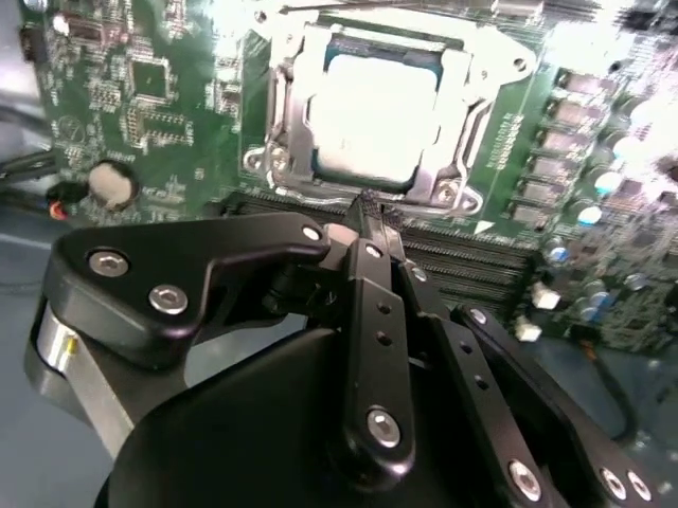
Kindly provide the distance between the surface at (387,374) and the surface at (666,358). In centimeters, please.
Approx. 20.1 centimeters.

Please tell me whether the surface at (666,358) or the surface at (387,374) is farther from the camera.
The surface at (666,358).

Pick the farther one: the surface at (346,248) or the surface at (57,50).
The surface at (57,50).

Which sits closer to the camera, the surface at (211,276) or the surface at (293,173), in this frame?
The surface at (211,276).

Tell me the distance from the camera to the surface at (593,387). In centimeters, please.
Approx. 18.7 centimeters.

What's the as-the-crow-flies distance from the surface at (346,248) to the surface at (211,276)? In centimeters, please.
Approx. 5.0 centimeters.

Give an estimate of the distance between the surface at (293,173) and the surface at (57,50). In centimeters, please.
Approx. 10.7 centimeters.

